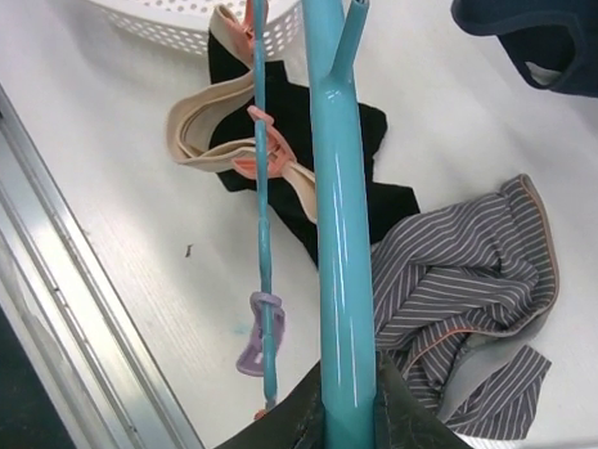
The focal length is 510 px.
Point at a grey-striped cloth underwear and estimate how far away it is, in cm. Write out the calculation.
Position in the image: (464, 273)
Edge pixels: (461, 204), (473, 435)
Size in the image = √((473 - 461)² + (435 - 204)²) = 231 px
Real size ≈ 19.5 cm
Distance from the camera = focal length · real size / size in the image = 510 · 19.5 / 231 = 43.1 cm
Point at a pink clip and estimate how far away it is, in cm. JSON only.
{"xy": [278, 151], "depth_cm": 28.7}
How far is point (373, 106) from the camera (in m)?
0.475
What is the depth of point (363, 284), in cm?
11.3
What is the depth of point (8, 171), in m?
0.452
